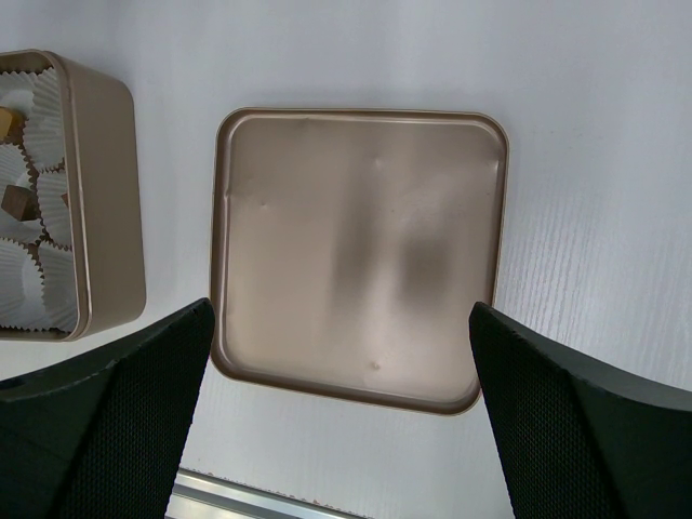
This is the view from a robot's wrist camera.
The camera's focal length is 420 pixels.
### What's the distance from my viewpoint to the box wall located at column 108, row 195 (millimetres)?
Approximately 280 millimetres.

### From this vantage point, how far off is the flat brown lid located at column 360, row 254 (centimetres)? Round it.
Approximately 28 centimetres.

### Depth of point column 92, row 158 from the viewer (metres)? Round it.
Approximately 0.27 metres.

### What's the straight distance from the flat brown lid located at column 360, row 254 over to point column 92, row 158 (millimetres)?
Approximately 182 millimetres.

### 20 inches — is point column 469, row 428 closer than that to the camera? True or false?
True.

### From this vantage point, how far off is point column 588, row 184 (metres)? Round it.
Approximately 0.24 metres.

